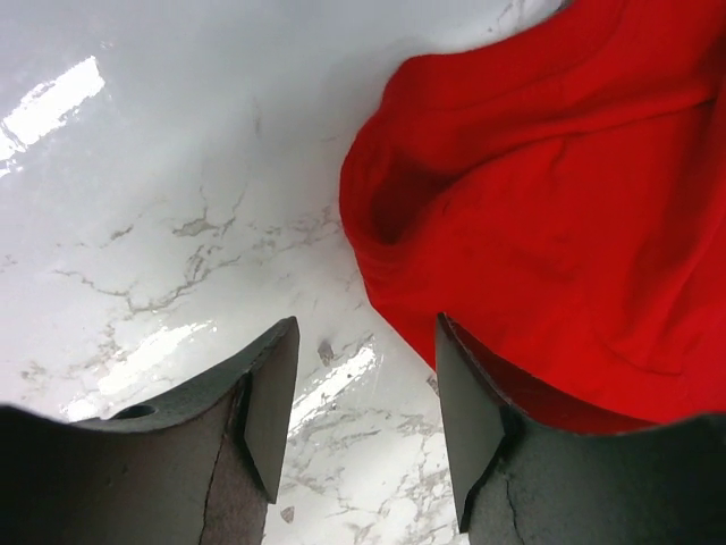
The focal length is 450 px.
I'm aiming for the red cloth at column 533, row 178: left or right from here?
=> right
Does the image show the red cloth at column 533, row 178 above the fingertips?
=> yes
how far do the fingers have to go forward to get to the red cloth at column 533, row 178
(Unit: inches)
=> 2.5
